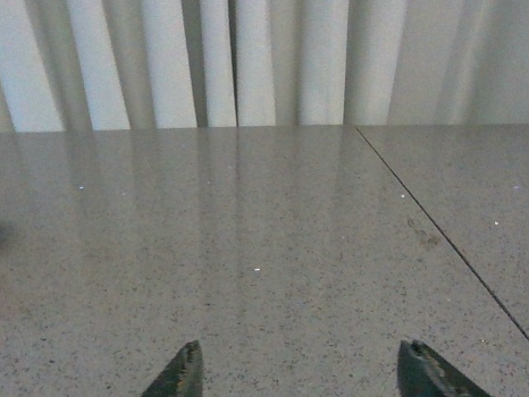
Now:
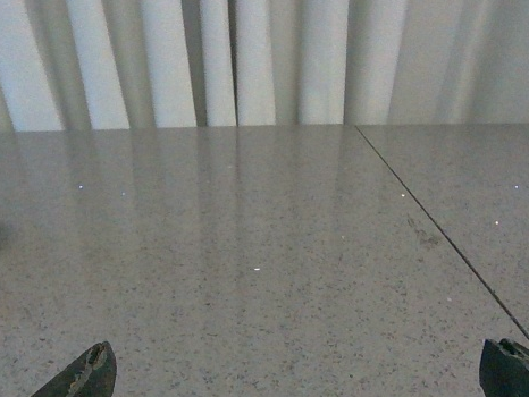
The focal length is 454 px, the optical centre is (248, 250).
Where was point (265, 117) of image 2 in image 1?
[265, 118]
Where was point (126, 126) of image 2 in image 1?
[127, 127]
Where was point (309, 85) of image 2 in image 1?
[309, 86]
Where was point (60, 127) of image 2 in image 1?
[61, 128]
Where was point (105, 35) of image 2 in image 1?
[105, 36]
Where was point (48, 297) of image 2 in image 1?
[49, 297]
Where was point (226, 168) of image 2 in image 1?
[226, 169]
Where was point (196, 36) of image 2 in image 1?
[197, 37]
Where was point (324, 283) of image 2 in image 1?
[324, 283]
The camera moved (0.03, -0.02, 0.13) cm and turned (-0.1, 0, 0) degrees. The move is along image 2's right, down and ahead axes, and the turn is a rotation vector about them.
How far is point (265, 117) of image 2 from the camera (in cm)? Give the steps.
Match in image 1: (265, 118)
Lens distortion: small
Corrected for the turn = (265, 118) rotated by (0.1, 0, 0) degrees = (265, 117)
Parallax in x = 265 - 265 = 0 px, too small to triangulate
Depth ~ 72.4 cm
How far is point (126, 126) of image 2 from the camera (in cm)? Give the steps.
Match in image 1: (127, 127)
Lens distortion: small
Corrected for the turn = (127, 127) rotated by (0.1, 0, 0) degrees = (127, 126)
Parallax in x = 127 - 126 = 1 px, too small to triangulate
Depth ~ 71.7 cm
